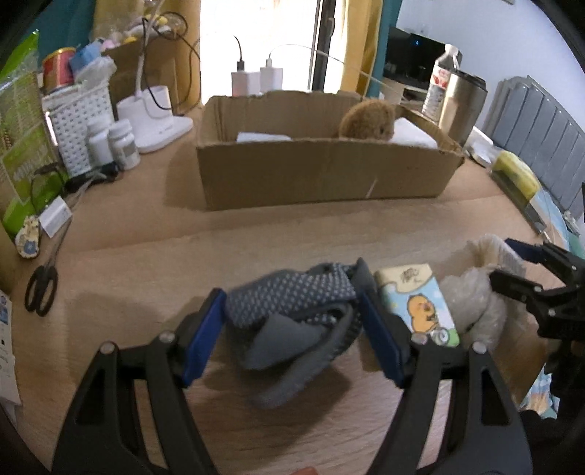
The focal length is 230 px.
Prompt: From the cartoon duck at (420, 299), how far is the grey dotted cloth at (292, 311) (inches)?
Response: Approx. 3.1 inches.

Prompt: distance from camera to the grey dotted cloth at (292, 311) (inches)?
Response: Approx. 3.9 inches.

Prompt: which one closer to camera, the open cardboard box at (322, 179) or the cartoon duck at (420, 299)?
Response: The cartoon duck.

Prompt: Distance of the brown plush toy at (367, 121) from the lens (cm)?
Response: Approx. 16.5 centimetres.

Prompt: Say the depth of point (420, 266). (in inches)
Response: Approx. 5.3 inches.

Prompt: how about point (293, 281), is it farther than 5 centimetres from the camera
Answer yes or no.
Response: Yes.

